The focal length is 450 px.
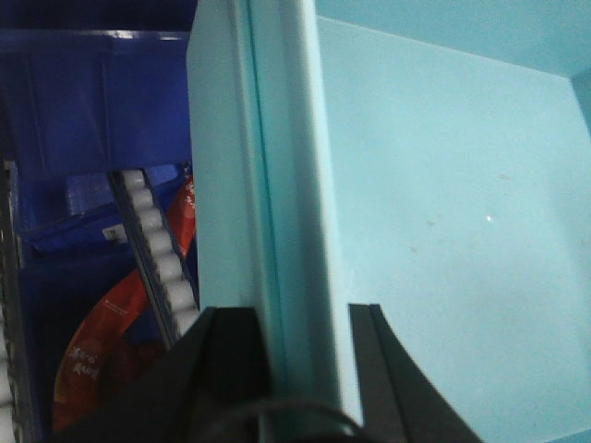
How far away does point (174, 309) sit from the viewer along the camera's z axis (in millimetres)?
444

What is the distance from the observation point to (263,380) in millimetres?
100

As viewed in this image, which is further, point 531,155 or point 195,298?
point 195,298

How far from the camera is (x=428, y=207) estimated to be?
226mm

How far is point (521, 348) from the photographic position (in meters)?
0.236

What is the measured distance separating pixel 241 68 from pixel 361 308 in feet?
0.241

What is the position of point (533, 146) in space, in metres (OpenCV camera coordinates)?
(0.152, -0.034, 0.281)

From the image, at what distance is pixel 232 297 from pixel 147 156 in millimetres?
421

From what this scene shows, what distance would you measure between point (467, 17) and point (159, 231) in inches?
14.56

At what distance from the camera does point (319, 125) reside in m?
0.103

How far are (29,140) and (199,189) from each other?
13.05 inches

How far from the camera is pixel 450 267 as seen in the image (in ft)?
0.734

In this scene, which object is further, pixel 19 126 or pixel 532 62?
pixel 19 126

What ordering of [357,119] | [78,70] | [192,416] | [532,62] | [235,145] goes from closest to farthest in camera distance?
[192,416], [235,145], [357,119], [532,62], [78,70]

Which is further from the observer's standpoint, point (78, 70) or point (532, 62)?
point (78, 70)

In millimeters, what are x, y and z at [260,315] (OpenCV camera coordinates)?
(-6, 27, 109)

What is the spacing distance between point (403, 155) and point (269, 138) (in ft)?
0.422

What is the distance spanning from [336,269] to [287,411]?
3.4cm

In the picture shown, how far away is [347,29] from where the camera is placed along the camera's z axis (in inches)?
9.40

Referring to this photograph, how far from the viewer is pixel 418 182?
22.6cm

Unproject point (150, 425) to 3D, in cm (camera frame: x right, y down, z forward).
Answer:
(-1.9, 3.3, 6.7)

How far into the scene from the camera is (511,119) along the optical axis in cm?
27.7

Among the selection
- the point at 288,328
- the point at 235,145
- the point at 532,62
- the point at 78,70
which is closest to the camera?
the point at 288,328
